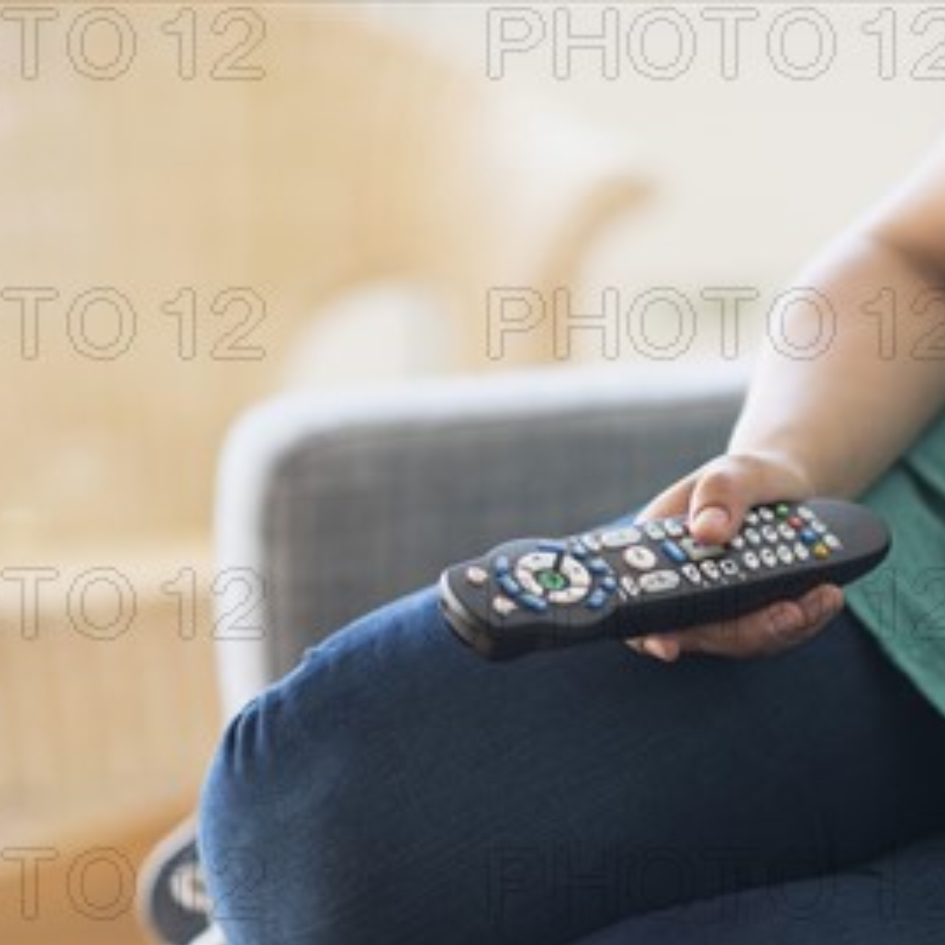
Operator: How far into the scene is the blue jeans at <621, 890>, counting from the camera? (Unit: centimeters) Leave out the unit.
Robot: 184
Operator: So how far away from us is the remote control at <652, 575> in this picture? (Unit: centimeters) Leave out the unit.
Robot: 180
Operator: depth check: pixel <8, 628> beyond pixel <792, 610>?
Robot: Yes
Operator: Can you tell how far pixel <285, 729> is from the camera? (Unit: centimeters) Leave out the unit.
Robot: 180
